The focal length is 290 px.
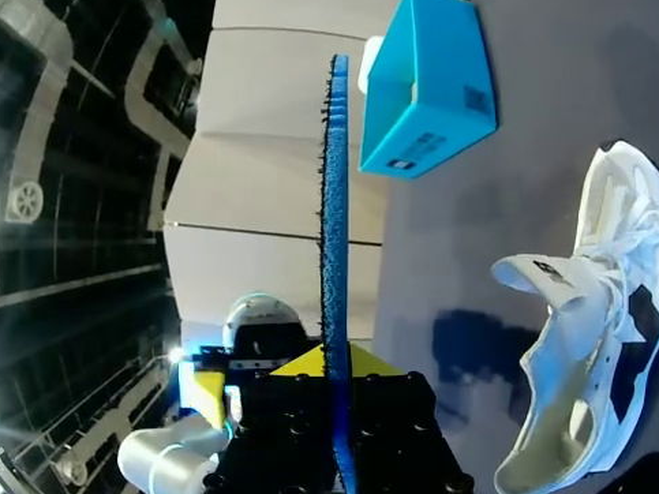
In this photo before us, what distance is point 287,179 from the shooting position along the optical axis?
1744 mm

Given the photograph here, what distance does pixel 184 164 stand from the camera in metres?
1.699

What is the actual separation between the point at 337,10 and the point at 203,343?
2499 mm

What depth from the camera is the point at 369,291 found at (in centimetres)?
174.7

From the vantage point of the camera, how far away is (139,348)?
16.150 ft

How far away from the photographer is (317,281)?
174.7cm

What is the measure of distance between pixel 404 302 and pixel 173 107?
631.4 centimetres

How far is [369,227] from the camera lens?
67.01 inches

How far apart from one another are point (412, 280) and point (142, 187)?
18.682 feet

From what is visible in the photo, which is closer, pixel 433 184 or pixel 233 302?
pixel 433 184

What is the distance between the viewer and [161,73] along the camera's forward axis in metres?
4.216

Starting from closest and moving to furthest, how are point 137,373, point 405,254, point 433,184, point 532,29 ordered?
point 532,29 < point 433,184 < point 405,254 < point 137,373

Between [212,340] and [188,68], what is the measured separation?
5.857m

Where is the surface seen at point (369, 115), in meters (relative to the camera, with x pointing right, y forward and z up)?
(0.102, 0.695, 0.347)

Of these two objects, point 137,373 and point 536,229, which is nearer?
point 536,229

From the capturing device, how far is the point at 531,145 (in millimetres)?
285

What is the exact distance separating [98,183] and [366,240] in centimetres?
460.5

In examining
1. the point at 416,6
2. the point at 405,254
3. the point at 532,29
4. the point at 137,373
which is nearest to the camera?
the point at 532,29

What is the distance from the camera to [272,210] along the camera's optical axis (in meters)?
1.655

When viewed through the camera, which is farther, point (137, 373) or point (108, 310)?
point (137, 373)

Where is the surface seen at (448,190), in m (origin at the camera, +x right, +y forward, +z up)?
(0.230, 0.518, 0.110)

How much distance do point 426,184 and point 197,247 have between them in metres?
1.443

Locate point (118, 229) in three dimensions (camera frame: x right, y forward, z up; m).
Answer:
(-3.861, 4.198, 0.284)
